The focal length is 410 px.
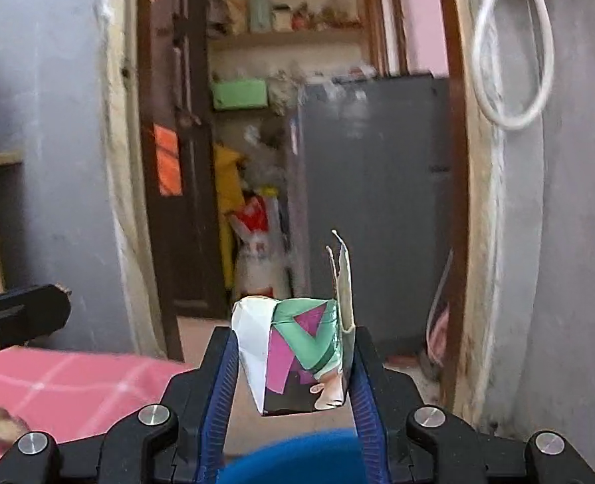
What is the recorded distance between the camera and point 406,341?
4.018ft

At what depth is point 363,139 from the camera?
107.8cm

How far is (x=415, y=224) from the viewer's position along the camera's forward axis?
1141 millimetres

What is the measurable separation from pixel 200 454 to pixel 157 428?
10 mm

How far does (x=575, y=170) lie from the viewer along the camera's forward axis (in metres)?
0.60

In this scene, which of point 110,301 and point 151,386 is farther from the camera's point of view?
point 110,301

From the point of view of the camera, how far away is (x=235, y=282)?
1.73 meters

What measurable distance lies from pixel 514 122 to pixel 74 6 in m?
0.87

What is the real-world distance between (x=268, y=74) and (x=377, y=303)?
1.31 metres

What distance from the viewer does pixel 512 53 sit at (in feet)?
2.17

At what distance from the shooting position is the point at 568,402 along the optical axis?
0.61 metres

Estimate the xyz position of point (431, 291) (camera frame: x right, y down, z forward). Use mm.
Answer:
(405, 150, 1188)

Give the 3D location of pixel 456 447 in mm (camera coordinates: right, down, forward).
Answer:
(31, 40, 68)

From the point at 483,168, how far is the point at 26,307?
0.79 metres

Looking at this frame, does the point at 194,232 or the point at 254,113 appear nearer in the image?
the point at 194,232

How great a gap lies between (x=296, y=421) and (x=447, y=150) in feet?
2.82

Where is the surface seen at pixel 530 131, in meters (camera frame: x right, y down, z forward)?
(0.463, -0.215, 0.695)

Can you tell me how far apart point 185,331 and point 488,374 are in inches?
45.35

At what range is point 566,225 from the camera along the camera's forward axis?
0.64m

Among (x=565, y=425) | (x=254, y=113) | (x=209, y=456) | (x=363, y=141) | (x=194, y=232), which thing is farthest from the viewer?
(x=254, y=113)

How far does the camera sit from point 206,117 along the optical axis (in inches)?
59.20

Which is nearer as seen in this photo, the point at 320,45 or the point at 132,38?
the point at 132,38

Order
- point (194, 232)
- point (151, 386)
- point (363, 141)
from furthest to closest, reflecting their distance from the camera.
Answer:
point (194, 232) → point (363, 141) → point (151, 386)
